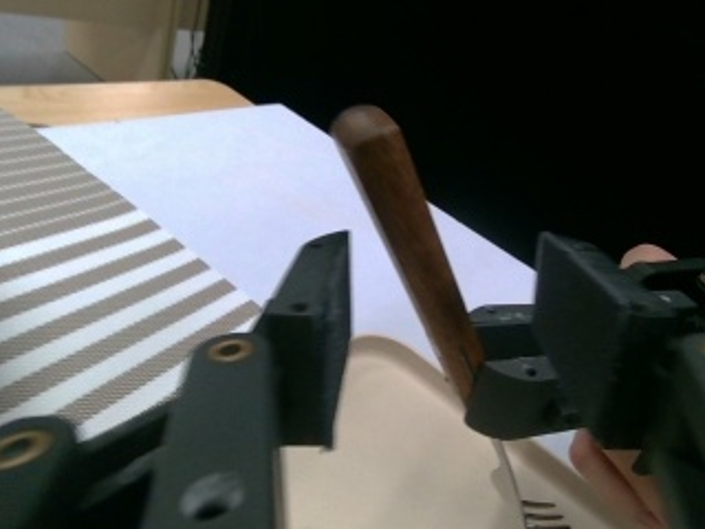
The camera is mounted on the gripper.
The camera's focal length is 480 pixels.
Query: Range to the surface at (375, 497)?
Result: 223 millimetres.
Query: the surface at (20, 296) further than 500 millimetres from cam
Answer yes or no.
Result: No.
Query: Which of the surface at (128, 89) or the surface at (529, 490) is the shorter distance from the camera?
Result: The surface at (529, 490).
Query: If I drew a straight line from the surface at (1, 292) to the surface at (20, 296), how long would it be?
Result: 9 millimetres.
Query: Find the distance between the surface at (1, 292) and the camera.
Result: 249 millimetres.
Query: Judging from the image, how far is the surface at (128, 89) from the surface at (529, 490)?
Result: 512 millimetres.
